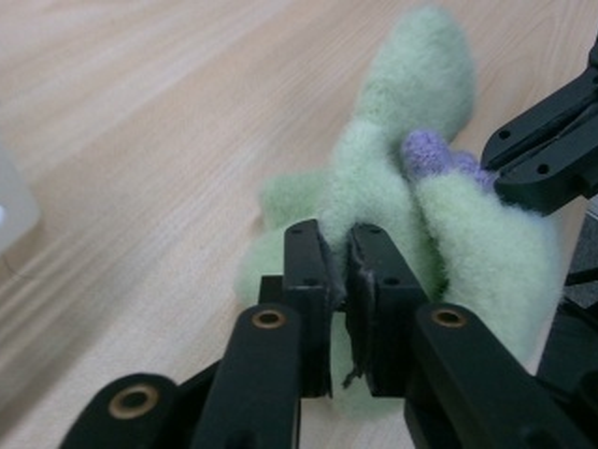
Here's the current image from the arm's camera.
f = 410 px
Q: Are the camera and the point at (228, 202) less than 20cm apart? (yes/no)
A: yes
Q: Okay, the point at (73, 150) versus the point at (182, 90): which one's closer to the camera? Tell me briefly.
A: The point at (73, 150), by the look of it.
Q: What's the range from the camera to the point at (242, 362)? No need to be exact. Tell me briefly.
A: About 6cm.
